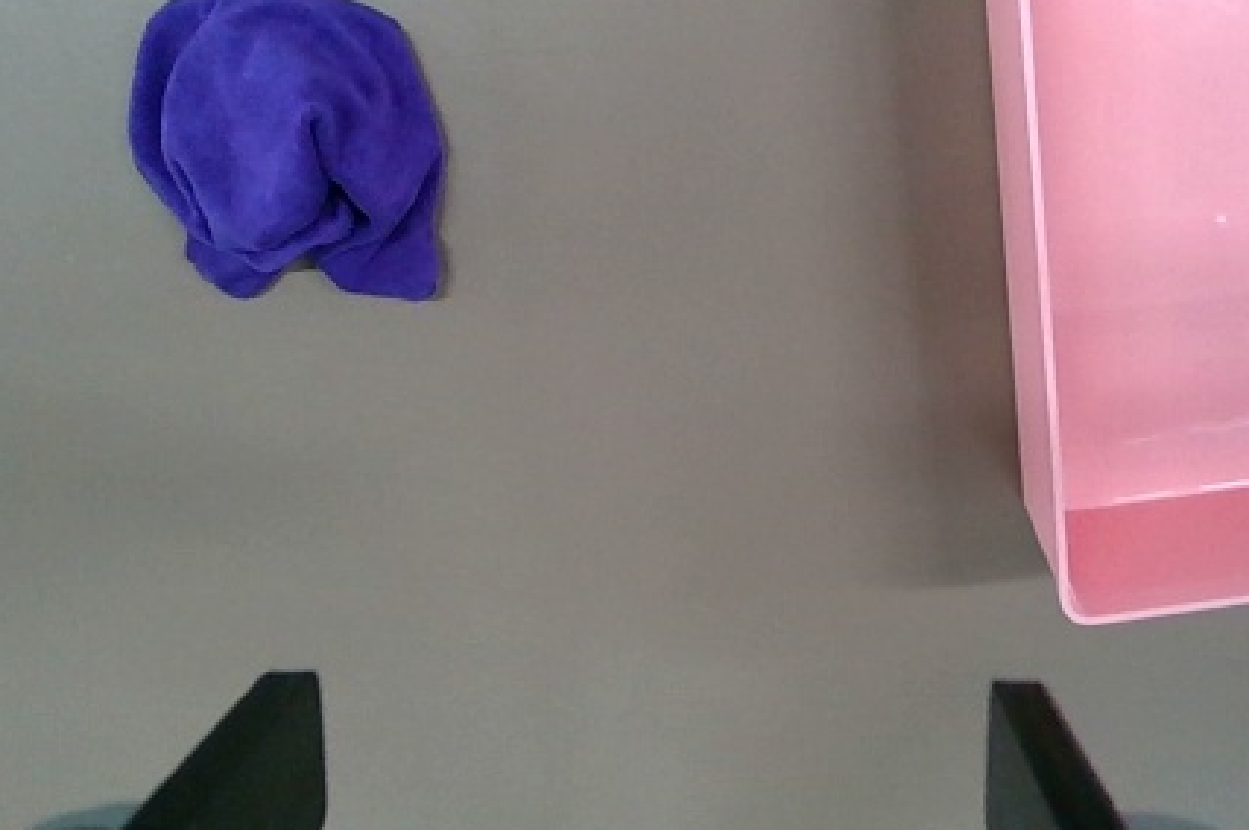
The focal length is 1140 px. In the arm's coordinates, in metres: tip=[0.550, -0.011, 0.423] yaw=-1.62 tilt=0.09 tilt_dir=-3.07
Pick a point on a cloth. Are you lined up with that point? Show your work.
Cloth: pixel (282, 112)
Going straight down, the gripper lands at: (703, 238)
Offset right in the picture ≈ -0.192 m
Offset up in the picture ≈ 0.069 m
Picture right, in the arm's axes = (cos(yaw), sin(yaw)) = (cos(-1.62), sin(-1.62)) = (-0.049, -0.999)
Picture up, in the arm's axes = (-sin(yaw), cos(yaw)) = (0.999, -0.049)
Move = offset right × picture right + offset up × picture up = -0.192 × (-0.049, -0.999) + 0.069 × (0.999, -0.049) = (0.078, 0.188) m
Goal = tip + move = (0.550, -0.011) + (0.078, 0.188) = (0.628, 0.177) m
Length of the move = √(0.078² + 0.188²) = 0.204 m
Lined up (within 0.02 m)? 0.204 ≥ 0.02, so no
